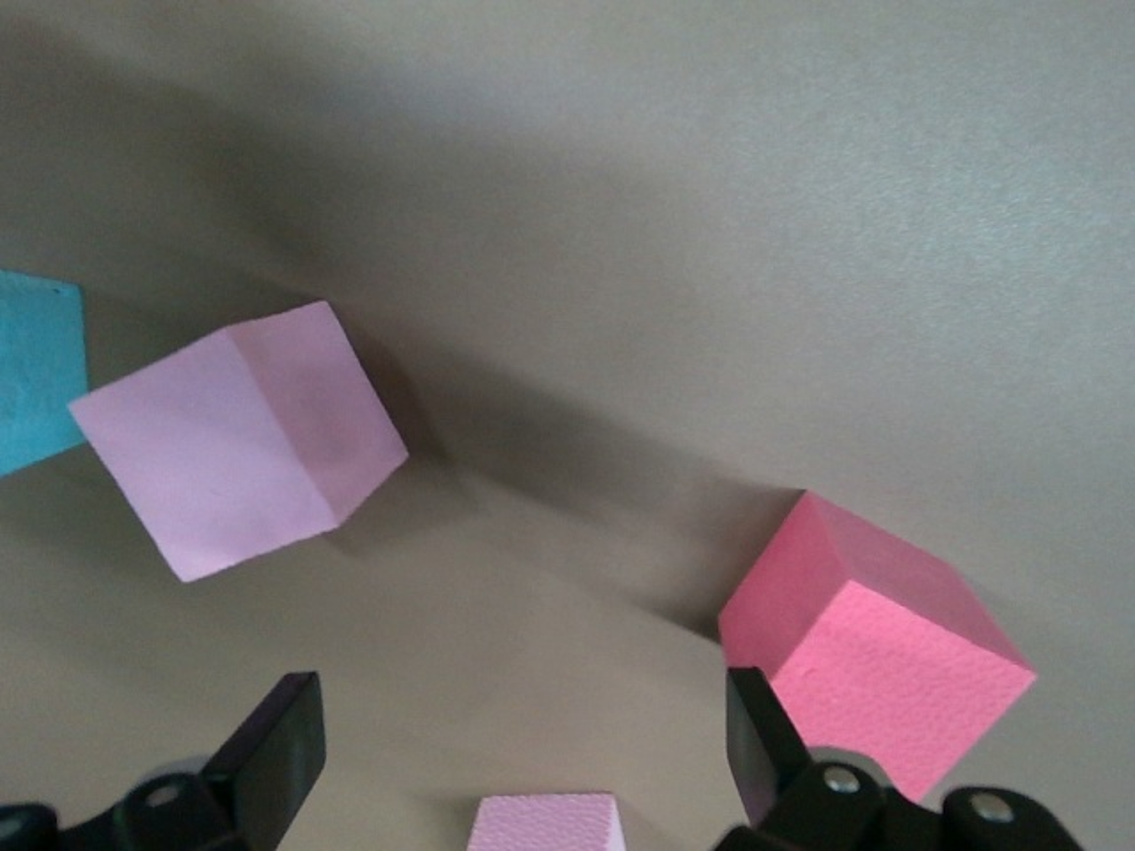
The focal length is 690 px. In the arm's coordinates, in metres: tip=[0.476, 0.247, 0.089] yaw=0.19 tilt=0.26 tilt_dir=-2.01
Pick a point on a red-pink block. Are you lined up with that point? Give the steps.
Red-pink block: at (878, 646)
Spot straight below the gripper: (577, 514)
Offset right in the image ~ 0.090 m
Offset up in the image ~ -0.007 m
Image right, in the arm's axes = (cos(yaw), sin(yaw)) = (cos(0.19), sin(0.19)) = (0.982, 0.189)
Image up, in the arm's axes = (-sin(yaw), cos(yaw)) = (-0.189, 0.982)
Move = offset right * image right + offset up * image up = 0.090 * (0.982, 0.189) + (-0.007) * (-0.189, 0.982) = (0.090, 0.010) m
Target = tip + move = (0.476, 0.247) + (0.090, 0.010) = (0.566, 0.257) m
Length of the move = sqrt(0.090**2 + 0.010**2) = 0.091 m
Lined up (within 0.02 m)? 0.091 >= 0.02, so no
